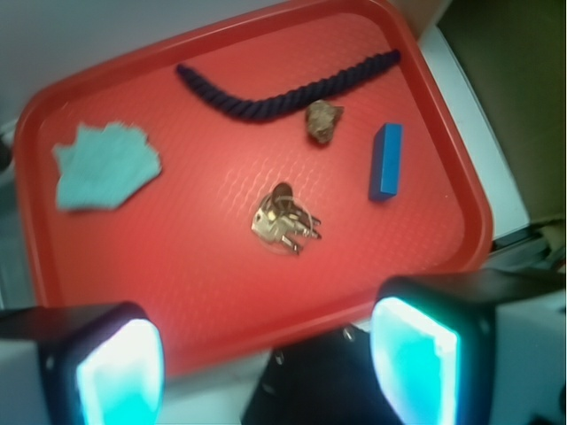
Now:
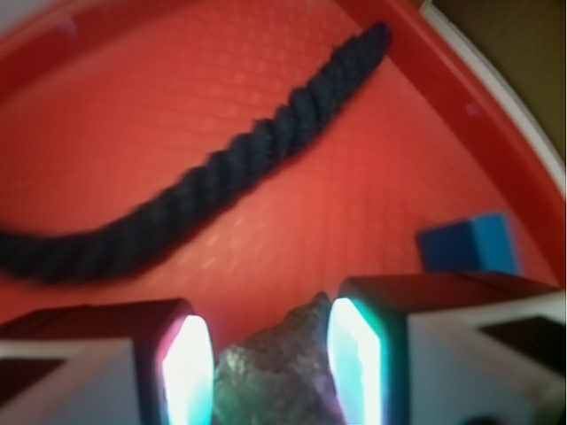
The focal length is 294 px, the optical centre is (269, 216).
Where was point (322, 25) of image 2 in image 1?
[370, 39]
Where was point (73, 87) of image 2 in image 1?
[254, 47]
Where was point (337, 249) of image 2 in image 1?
[339, 136]
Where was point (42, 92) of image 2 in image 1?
[242, 46]
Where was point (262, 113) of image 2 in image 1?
[327, 75]
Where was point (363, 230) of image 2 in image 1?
[353, 133]
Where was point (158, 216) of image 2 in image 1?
[276, 101]
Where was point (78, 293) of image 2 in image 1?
[240, 123]
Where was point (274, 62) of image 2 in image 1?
[339, 53]
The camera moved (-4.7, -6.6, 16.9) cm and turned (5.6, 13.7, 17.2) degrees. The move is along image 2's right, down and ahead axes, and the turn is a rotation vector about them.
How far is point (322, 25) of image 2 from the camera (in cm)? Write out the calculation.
In image 1: (370, 39)
Lens distortion: too large to triangulate
Depth ≈ 13.7 cm
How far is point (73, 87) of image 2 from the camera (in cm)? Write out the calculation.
In image 1: (254, 47)
Lens distortion: too large to triangulate
Depth ≈ 11.1 cm
